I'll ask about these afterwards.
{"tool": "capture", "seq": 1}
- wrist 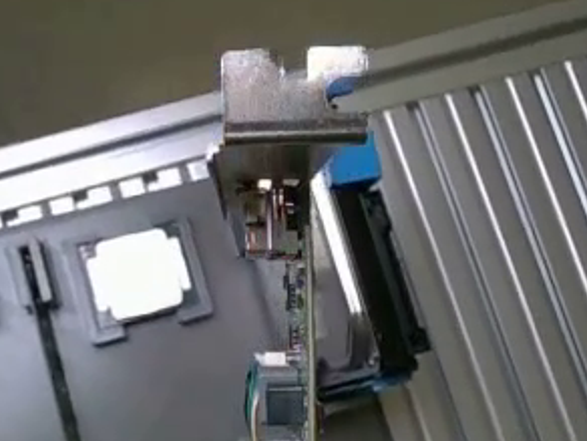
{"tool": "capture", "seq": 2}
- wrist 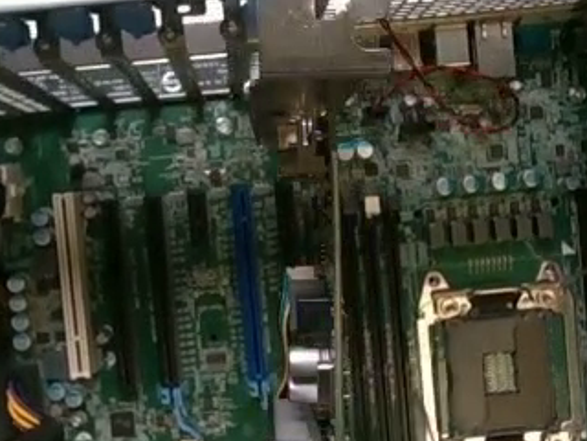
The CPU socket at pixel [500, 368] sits 13.8 in from the camera.
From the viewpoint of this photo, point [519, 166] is 13.9 in away.
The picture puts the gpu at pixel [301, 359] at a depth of 5.5 in.
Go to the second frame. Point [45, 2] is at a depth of 7.4 in.
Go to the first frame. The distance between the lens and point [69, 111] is 53.0 in.
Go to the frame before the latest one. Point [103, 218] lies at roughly 16.6 in from the camera.
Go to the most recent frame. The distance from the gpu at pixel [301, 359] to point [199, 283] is 8.2 in.
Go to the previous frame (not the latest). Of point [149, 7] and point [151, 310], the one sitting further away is point [149, 7].
